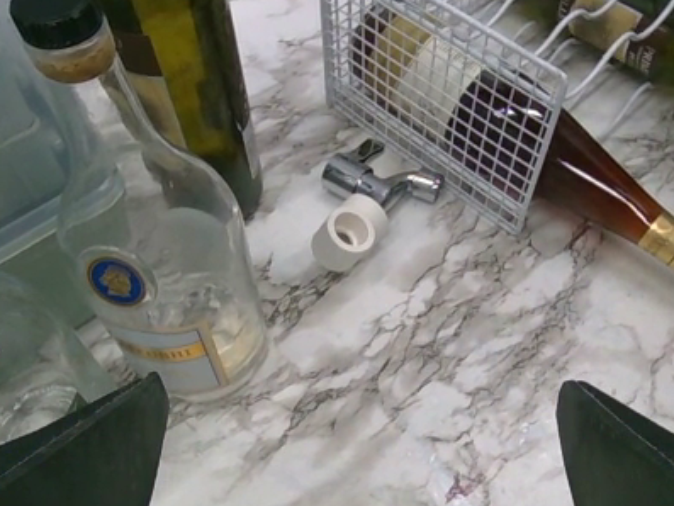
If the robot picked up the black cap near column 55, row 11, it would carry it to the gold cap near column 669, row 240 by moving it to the right in the frame.
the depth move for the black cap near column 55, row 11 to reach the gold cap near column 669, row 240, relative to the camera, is farther
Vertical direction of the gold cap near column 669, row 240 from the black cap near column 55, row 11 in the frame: down
